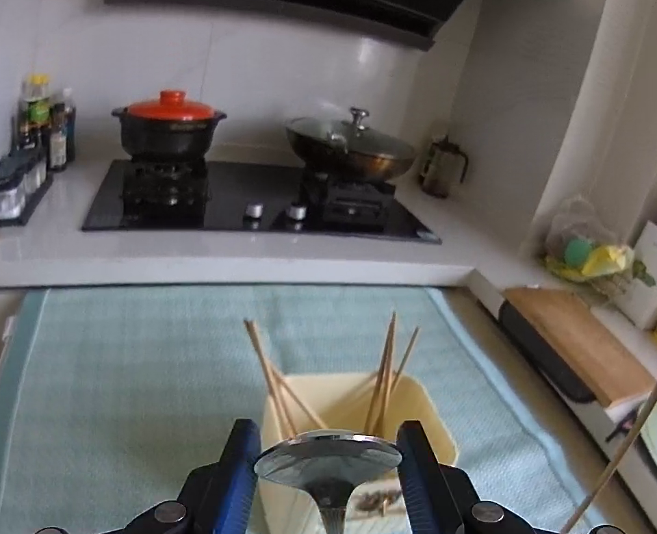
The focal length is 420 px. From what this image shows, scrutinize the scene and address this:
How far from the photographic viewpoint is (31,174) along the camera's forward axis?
0.71 metres

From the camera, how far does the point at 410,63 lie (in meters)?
1.19

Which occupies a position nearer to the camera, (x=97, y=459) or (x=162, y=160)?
(x=97, y=459)

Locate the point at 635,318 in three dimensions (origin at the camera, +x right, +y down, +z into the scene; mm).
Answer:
(781, 103, 866)

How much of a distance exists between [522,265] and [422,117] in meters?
0.60

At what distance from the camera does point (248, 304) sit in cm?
67.9

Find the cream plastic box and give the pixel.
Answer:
(432, 431)

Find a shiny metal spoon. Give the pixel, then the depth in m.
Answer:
(333,486), 0.112 m

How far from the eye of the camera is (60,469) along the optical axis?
349 millimetres

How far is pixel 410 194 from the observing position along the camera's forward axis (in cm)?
123.6

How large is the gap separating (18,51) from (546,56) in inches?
51.05

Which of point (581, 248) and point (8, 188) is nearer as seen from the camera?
point (8, 188)

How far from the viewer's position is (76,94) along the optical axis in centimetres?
92.0

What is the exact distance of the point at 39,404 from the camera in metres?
0.41

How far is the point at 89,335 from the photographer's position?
53.6cm

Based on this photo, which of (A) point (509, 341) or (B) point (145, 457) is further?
(A) point (509, 341)

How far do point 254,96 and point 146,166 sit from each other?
0.43 m

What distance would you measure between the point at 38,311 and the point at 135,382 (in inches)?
8.99

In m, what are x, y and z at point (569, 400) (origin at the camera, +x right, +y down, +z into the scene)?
(0.407, 0.212, 0.604)
